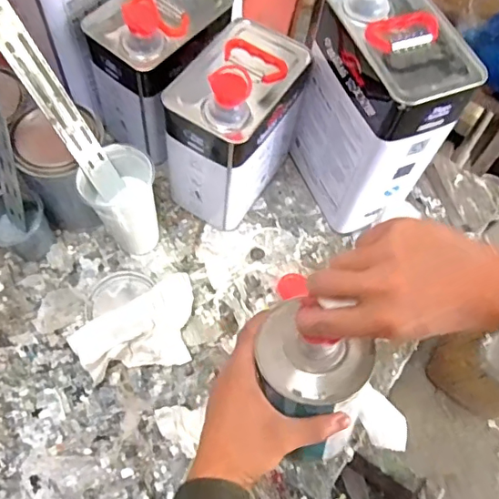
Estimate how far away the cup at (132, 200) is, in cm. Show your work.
Opposite edges: (126, 145), (126, 252)
Physical span ≈ 13.1 cm
Span in pixels = 252 − 145 = 107 px
Focal length ≈ 510 px
Depth = focal length × physical span / span in pixels = 510 × 13.1 / 107 = 62.4 cm
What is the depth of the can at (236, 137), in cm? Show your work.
Opposite edges: (281, 34), (178, 205)
Physical span ≈ 24.6 cm
Span in pixels = √((281 − 178)² + (205 − 34)²) = 200 px
Depth = focal length × physical span / span in pixels = 510 × 24.6 / 200 = 62.7 cm
